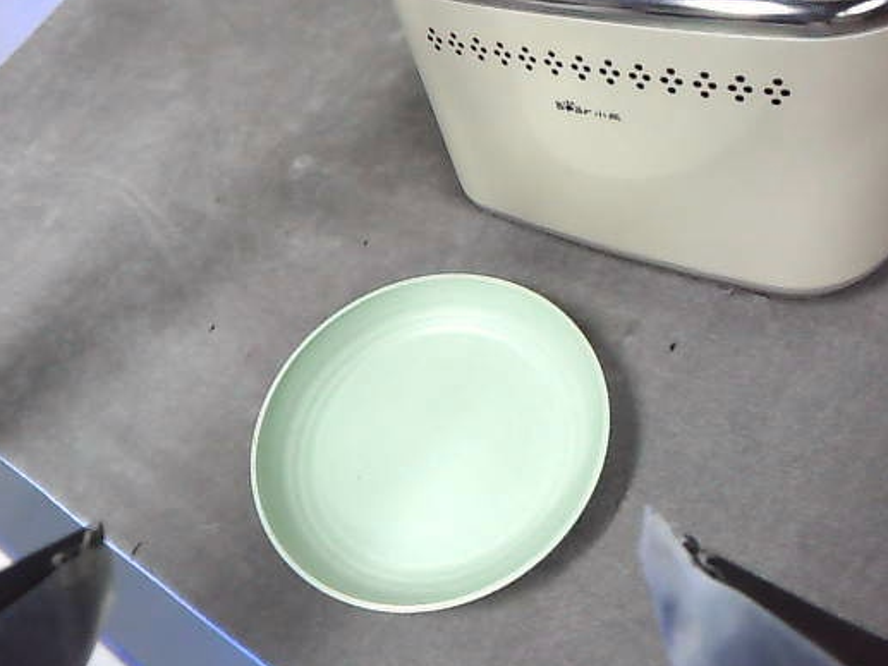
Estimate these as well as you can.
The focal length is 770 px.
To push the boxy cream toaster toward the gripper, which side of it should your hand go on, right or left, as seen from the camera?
right
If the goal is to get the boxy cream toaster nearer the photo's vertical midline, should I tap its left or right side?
right
